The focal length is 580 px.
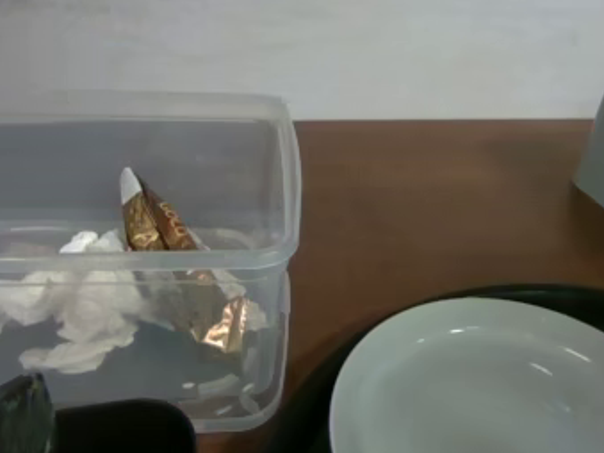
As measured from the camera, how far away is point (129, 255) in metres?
0.240

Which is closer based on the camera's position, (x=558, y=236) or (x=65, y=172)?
(x=65, y=172)

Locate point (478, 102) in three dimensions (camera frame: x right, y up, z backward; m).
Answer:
(0.203, 0.142, -0.646)

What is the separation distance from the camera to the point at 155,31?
1.845 ft

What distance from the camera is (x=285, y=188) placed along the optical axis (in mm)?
295

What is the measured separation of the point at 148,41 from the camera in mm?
567

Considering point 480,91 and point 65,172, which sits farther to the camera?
point 480,91

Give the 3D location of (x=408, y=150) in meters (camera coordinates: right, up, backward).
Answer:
(0.109, 0.077, -0.578)

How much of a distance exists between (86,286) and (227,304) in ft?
0.192

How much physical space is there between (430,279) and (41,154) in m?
0.281

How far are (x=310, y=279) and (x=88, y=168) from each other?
173mm

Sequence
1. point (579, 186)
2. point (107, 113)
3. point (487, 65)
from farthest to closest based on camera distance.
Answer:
point (487, 65) > point (579, 186) > point (107, 113)

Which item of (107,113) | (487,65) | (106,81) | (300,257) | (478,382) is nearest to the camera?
(478,382)

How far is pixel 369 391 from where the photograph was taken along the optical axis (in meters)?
0.299

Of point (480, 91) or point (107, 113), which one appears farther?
point (480, 91)

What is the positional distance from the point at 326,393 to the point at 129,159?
0.217 metres

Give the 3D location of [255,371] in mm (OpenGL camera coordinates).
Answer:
(-23, -75, -308)

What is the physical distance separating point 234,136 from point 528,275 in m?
0.231

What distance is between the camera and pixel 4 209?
1.395 feet

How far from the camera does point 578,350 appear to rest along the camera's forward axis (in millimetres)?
323

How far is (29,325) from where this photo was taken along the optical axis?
0.844 feet

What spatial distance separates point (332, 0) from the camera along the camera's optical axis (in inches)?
22.25

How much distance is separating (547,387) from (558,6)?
1.487 ft
